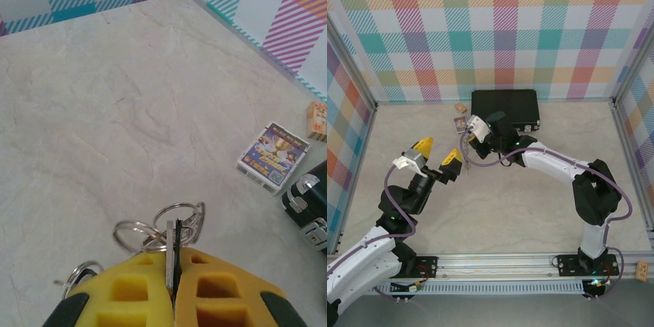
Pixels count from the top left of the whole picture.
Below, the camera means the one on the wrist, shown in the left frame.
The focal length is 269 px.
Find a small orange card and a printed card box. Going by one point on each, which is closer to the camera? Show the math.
Small orange card: at (320, 121), depth: about 36.8 cm
Printed card box: at (273, 157), depth: about 32.5 cm
Comparison: 32.5 < 36.8
Answer: printed card box
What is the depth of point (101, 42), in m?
0.447
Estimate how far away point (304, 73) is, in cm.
44.8
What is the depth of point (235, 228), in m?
0.293
